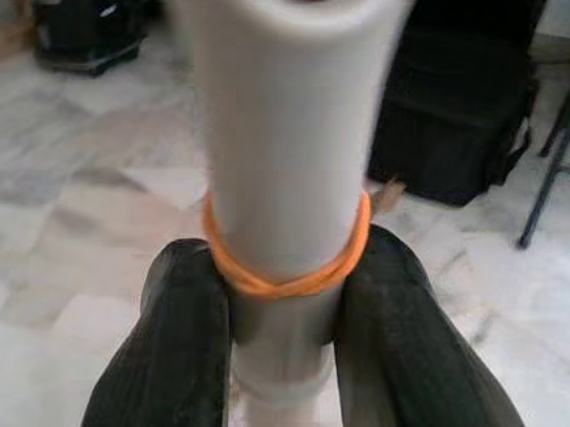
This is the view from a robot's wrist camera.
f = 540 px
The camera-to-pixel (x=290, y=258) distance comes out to 2.9 inches.
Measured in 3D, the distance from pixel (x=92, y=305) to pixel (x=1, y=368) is 7.7 inches.
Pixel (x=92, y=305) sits 40.0 inches from the camera.
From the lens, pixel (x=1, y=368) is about 35.3 inches away.
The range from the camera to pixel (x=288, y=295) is 3.0 inches.
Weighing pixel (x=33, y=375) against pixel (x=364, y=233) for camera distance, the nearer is pixel (x=364, y=233).
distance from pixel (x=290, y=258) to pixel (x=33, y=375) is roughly 38.1 inches
